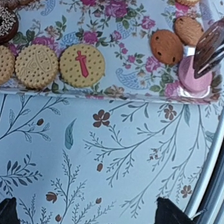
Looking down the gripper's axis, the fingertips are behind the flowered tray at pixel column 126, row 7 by 21.0 cm.
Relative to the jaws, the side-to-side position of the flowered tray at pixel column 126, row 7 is 4.8 cm to the right.
